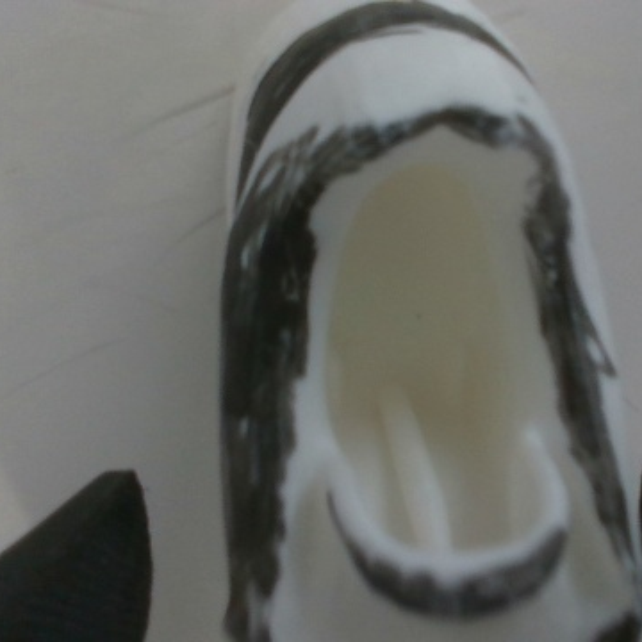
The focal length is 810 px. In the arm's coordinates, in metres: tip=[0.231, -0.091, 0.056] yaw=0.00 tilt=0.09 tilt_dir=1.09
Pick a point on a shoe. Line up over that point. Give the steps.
Shoe: at (419, 339)
Spot straight below the gripper: (400, 531)
Error right in the image ~ 0.005 m
Error up in the image ~ 0.024 m
Image right, in the arm's axes = (cos(yaw), sin(yaw)) = (cos(0.00), sin(0.00)) = (1.000, 0.000)
Image up, in the arm's axes = (-sin(yaw), cos(yaw)) = (0.000, 1.000)
Move = error right * image right + error up * image up = 0.005 * (1.000, 0.000) + 0.024 * (0.000, 1.000) = (0.005, 0.024) m
Target = tip + move = (0.231, -0.091) + (0.005, 0.024) = (0.236, -0.067) m
Length of the move = sqrt(0.005**2 + 0.024**2) = 0.025 m
Lined up before the move (within 0.02 m)? 0.025 >= 0.02, so no
